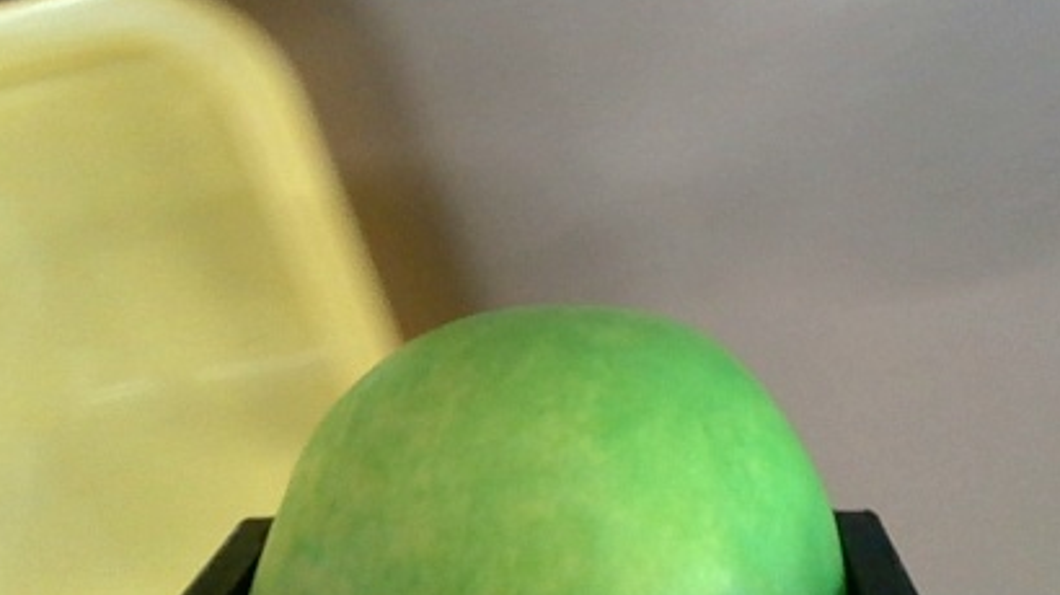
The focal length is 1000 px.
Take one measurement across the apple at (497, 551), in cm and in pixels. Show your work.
Physical size: about 7.2 cm
Endpoints: (265, 551), (838, 551)
Size in the image = 838 - 265 = 573 px
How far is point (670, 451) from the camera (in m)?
0.12
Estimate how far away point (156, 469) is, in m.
0.30
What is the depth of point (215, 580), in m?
0.13
